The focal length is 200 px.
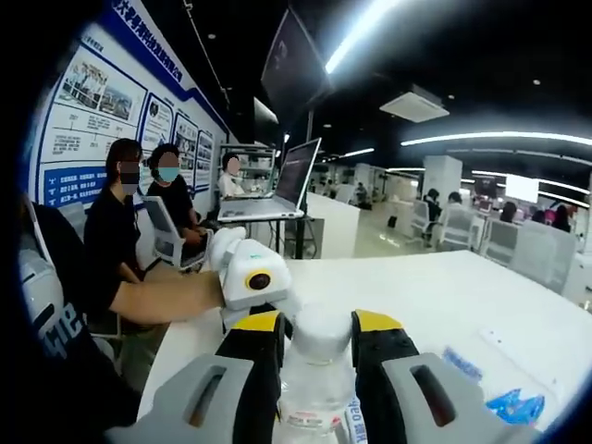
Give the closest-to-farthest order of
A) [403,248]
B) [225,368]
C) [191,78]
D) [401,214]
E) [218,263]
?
[225,368]
[218,263]
[191,78]
[403,248]
[401,214]

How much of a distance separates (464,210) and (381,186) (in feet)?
10.56

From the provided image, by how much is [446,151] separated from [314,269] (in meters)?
5.90

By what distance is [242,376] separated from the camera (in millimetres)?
50

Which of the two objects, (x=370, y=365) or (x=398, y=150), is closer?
(x=370, y=365)

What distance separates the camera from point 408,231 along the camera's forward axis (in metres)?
4.14

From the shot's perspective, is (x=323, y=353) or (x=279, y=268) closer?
(x=323, y=353)

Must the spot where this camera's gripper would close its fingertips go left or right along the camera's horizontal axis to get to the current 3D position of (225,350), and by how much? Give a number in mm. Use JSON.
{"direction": "left", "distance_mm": 48}

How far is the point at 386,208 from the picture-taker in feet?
16.48

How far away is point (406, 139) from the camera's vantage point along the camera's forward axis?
14.711 ft

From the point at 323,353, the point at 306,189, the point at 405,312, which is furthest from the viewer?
the point at 306,189

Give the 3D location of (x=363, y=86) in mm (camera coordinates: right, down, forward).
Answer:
(826, -2331, 2604)

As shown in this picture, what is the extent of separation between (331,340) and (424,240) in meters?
3.80

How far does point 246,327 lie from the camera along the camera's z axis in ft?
0.27

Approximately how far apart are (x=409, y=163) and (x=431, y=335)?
19.132ft

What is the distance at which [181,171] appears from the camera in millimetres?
2361

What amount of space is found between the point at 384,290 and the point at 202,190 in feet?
12.73

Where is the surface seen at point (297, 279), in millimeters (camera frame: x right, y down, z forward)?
(-41, 138, 490)

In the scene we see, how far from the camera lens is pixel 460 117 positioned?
253.3 centimetres

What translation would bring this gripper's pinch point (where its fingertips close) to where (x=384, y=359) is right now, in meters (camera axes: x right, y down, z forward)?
(0.017, -0.002, -0.066)

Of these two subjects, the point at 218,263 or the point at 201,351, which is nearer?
the point at 218,263

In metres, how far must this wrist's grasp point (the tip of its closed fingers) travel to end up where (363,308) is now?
0.30

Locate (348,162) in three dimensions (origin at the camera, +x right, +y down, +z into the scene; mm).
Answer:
(991, -1816, 5351)

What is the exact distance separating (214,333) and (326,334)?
272 millimetres

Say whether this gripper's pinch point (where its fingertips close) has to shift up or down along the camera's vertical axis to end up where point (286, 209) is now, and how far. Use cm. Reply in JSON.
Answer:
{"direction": "up", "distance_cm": 10.9}

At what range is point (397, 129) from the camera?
415.4 cm

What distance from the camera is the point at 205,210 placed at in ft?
12.32
